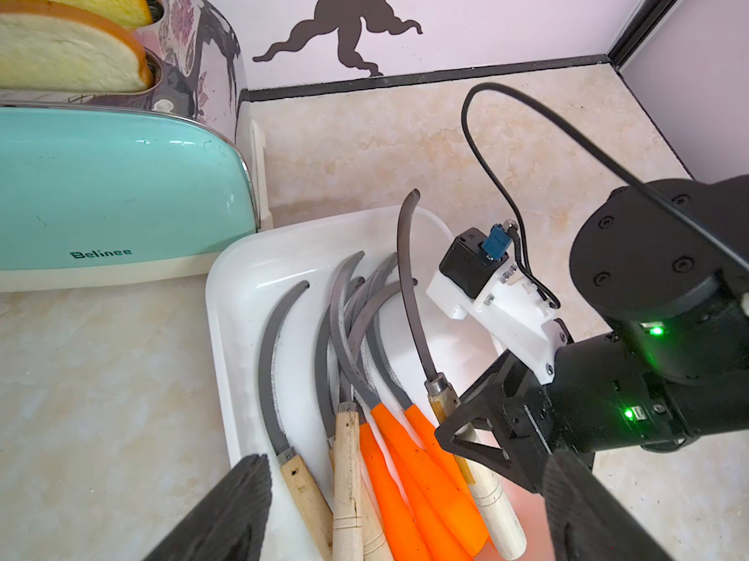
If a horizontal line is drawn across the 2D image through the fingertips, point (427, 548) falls below it.
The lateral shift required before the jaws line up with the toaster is 24.1 centimetres to the left.
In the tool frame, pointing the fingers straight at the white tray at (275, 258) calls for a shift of 12.8 centimetres to the left and 8.6 centimetres down.
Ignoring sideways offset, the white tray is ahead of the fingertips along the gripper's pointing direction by 28.3 centimetres.
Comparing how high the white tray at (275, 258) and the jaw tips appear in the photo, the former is higher.
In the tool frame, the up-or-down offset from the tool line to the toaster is 1.2 centimetres up.
